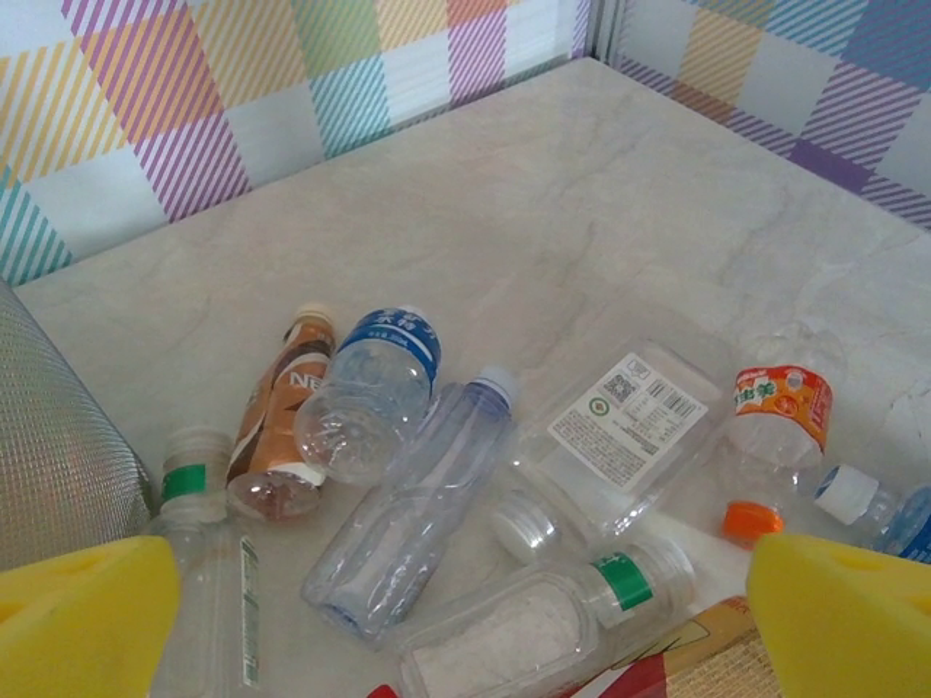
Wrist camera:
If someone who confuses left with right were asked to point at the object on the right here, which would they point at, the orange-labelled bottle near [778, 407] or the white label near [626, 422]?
the white label
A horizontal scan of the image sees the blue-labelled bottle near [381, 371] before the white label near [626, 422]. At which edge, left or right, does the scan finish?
right
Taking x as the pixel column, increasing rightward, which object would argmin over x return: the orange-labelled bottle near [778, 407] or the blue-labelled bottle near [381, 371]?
the blue-labelled bottle
